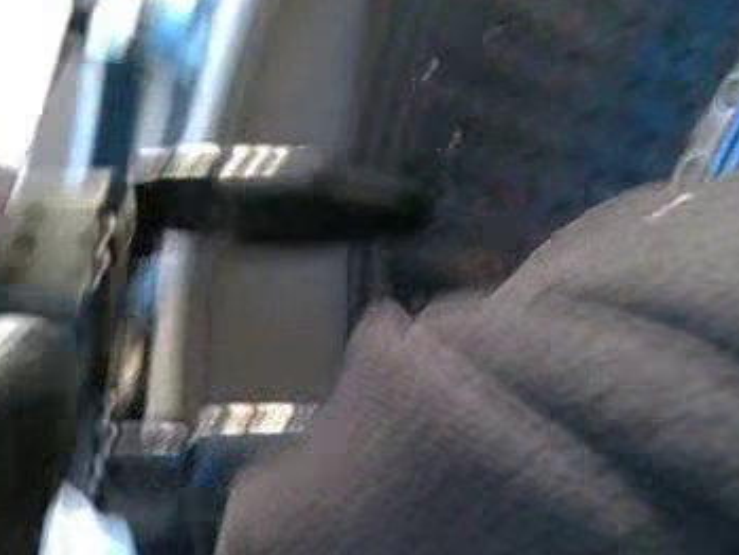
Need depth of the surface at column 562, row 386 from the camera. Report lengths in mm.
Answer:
69 mm.
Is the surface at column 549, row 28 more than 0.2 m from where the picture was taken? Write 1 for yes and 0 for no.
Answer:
1
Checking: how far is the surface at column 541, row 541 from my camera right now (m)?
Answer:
0.07 m.
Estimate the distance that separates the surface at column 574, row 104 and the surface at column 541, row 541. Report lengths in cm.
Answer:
46 cm.
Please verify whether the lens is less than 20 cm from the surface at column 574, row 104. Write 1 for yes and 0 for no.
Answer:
0
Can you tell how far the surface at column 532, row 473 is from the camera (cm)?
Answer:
7 cm.
